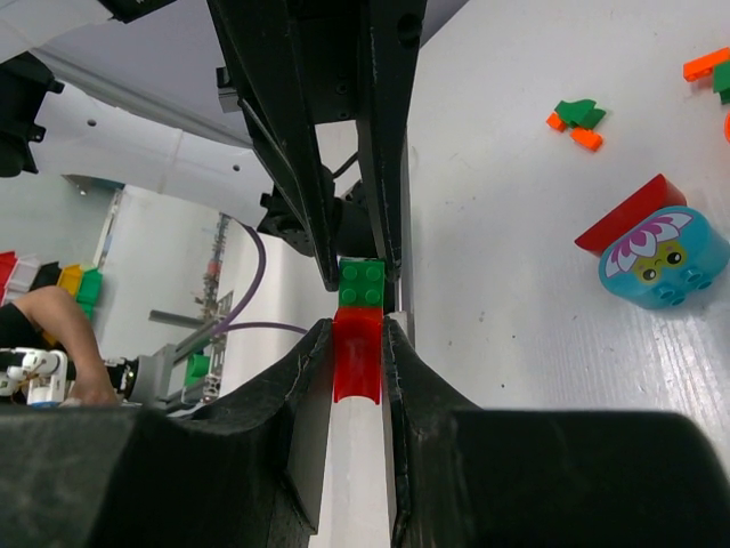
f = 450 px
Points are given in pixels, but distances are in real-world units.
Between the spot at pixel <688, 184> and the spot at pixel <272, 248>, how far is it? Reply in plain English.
That's roughly 66.7 cm.
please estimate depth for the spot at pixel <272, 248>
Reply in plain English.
Roughly 82.3 cm from the viewpoint.
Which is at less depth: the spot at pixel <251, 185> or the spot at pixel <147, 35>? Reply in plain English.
The nearer one is the spot at pixel <251, 185>.
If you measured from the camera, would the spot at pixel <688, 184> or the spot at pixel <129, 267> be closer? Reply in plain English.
The spot at pixel <688, 184> is closest.
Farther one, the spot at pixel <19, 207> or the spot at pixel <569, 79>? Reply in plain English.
The farther one is the spot at pixel <19, 207>.
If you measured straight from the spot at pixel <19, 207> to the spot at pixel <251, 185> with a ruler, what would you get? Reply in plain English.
Around 242.9 cm.
